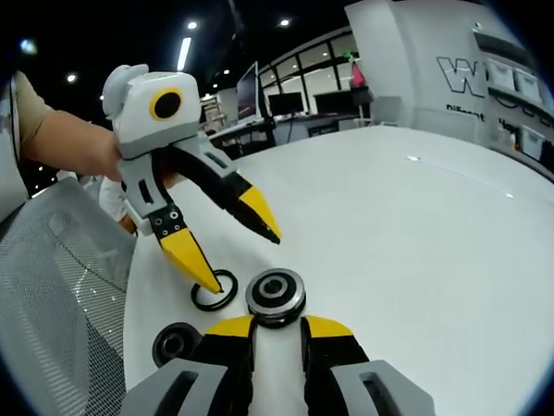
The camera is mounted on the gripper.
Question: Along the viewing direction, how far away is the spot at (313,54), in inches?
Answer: 103.6 in.

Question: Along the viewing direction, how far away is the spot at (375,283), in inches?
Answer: 5.1 in.

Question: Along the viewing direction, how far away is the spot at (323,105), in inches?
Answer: 102.5 in.

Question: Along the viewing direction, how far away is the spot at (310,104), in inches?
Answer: 130.2 in.

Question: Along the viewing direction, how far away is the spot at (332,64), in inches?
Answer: 98.4 in.

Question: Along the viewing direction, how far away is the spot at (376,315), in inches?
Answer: 4.1 in.

